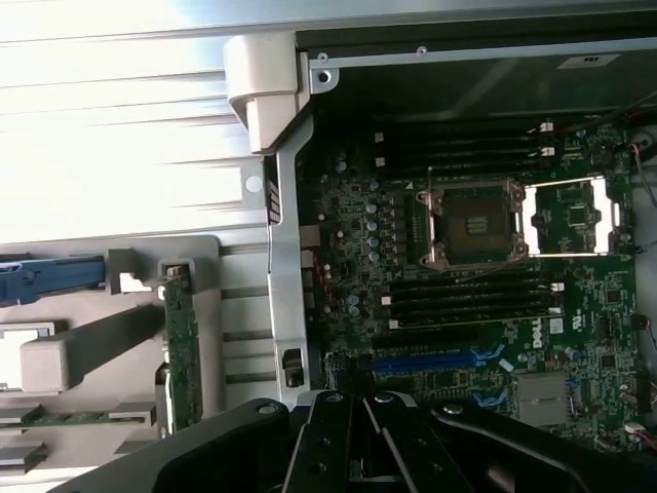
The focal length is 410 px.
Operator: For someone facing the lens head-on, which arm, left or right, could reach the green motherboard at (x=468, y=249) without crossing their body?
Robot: Left.
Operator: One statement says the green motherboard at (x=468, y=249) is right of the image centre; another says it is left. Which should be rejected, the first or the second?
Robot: The second.
